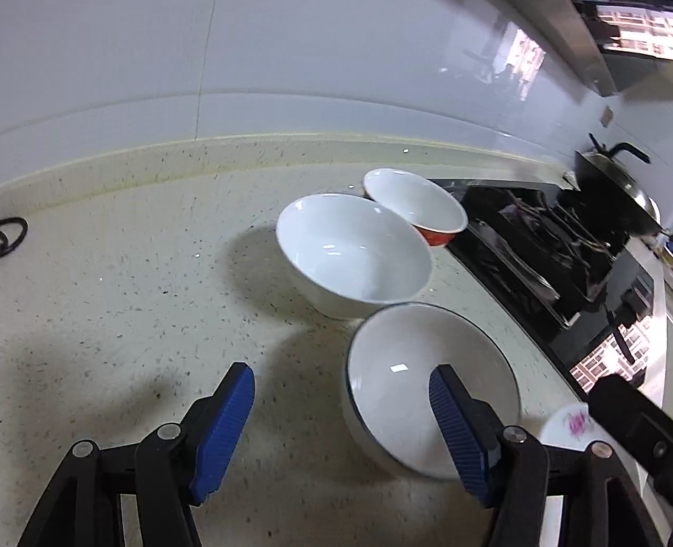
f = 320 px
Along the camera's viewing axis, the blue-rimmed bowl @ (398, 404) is 7.5 in out.
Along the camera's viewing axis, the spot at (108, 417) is 5.7 in out.
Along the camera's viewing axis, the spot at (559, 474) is 2.0 in out.
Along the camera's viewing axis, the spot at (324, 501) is 5.8 in out.
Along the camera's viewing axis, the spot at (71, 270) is 8.1 in out.
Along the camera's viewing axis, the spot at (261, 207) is 12.7 in out.
